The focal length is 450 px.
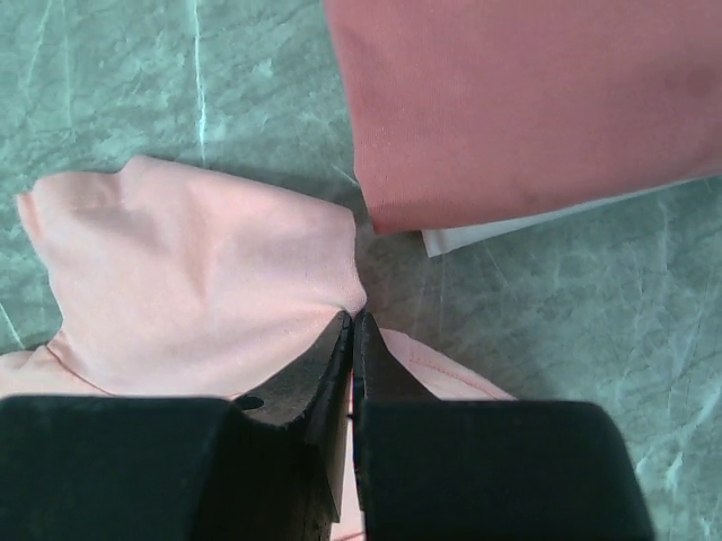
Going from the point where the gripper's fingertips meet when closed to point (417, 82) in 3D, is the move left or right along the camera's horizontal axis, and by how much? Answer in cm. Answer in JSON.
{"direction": "right", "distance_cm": 2.3}

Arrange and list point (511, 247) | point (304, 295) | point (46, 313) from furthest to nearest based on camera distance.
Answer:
point (46, 313)
point (511, 247)
point (304, 295)

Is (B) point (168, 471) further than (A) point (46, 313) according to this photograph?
No

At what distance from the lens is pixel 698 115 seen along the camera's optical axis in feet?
0.489

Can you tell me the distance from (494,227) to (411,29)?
0.089 metres

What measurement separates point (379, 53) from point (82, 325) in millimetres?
212

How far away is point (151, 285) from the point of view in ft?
0.748

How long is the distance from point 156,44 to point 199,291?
127 mm

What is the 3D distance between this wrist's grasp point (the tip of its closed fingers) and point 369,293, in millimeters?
80

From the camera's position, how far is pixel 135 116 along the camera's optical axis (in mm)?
231

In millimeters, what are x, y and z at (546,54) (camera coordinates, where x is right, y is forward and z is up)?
(62, 155, 75)

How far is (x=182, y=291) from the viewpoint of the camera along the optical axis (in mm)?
223

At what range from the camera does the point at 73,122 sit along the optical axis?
9.33 inches

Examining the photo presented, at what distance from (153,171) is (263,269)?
3.36 inches

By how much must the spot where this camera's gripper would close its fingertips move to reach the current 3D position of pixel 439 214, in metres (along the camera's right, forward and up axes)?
(0.032, 0.021, 0.039)

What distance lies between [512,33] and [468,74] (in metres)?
0.020

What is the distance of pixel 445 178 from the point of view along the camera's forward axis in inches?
6.40

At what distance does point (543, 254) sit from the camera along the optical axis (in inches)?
8.37

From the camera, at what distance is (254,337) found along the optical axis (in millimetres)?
211

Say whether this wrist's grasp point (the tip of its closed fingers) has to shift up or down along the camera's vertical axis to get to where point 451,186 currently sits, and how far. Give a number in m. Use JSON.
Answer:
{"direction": "up", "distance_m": 0.049}

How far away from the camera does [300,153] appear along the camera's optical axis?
0.727 feet

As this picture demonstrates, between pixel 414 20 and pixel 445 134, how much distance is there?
43 millimetres

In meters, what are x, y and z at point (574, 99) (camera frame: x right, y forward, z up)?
(0.072, 0.155, 0.059)

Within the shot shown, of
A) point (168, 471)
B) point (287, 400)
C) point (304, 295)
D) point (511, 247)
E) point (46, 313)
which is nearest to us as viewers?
point (168, 471)

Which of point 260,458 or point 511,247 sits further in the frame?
point 511,247

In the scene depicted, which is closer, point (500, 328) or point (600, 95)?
point (600, 95)

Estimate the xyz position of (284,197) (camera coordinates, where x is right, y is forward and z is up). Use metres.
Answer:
(-0.038, 0.200, 0.032)
